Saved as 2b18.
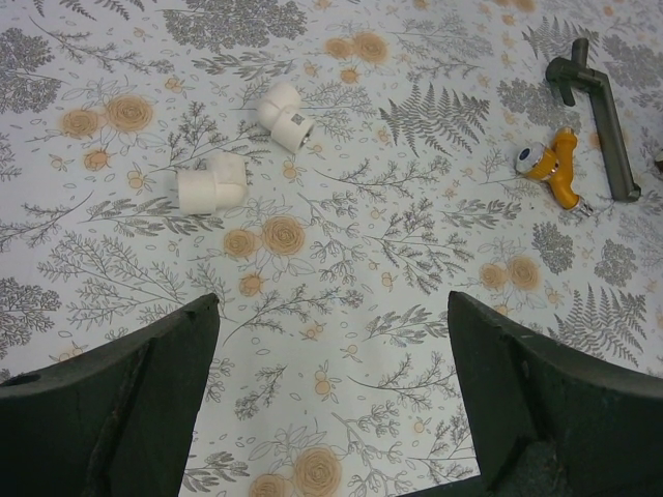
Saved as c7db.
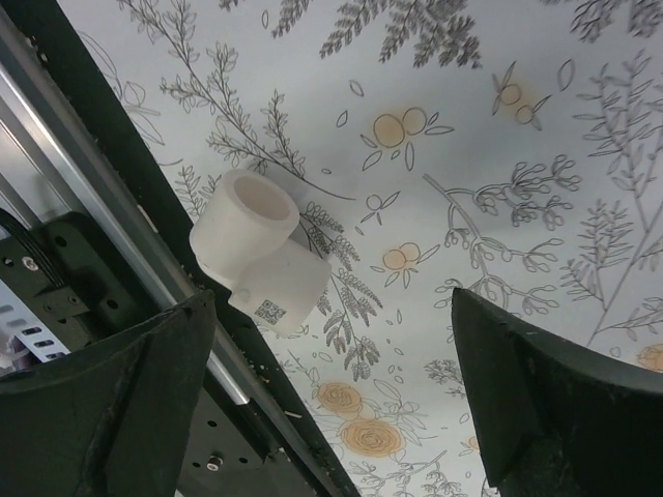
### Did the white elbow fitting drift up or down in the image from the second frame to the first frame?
up

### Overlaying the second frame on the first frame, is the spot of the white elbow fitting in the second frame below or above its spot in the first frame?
below

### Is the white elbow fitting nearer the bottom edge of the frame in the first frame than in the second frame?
no

